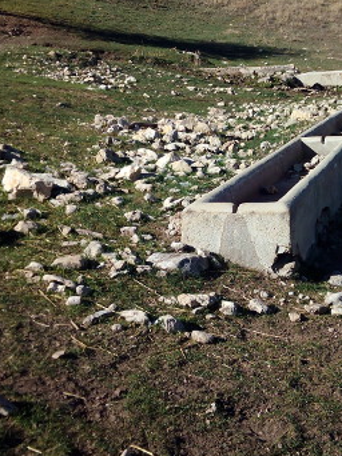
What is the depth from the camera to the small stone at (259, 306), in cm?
464.5
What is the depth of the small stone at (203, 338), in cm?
405.1
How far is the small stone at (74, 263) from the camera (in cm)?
468.4
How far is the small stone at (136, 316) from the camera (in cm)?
412.9
